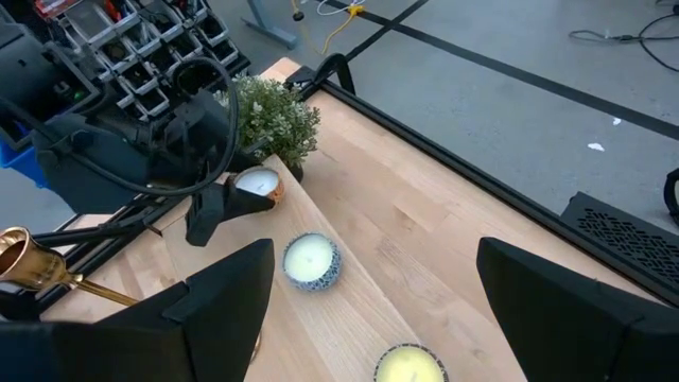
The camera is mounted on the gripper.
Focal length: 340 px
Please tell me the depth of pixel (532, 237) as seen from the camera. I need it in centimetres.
49.7 centimetres
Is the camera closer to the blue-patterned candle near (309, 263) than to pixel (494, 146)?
yes
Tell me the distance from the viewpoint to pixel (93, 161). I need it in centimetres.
25.7 centimetres
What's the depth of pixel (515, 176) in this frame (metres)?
1.499 metres
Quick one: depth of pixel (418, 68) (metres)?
2.023 metres
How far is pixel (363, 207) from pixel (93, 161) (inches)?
16.1 inches
